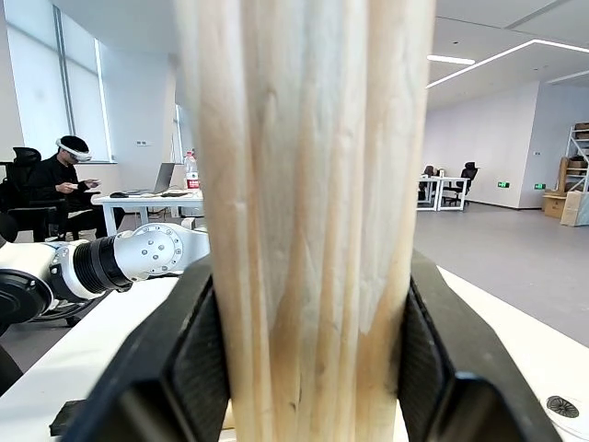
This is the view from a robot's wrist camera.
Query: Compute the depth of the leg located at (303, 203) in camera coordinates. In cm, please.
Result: 6.0 cm
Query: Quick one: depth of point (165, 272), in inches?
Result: 13.9 in
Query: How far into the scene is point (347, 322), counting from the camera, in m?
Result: 0.064 m
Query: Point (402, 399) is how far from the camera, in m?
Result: 0.068 m
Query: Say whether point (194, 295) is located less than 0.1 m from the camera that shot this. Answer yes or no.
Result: yes
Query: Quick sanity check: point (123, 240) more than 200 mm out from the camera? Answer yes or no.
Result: yes
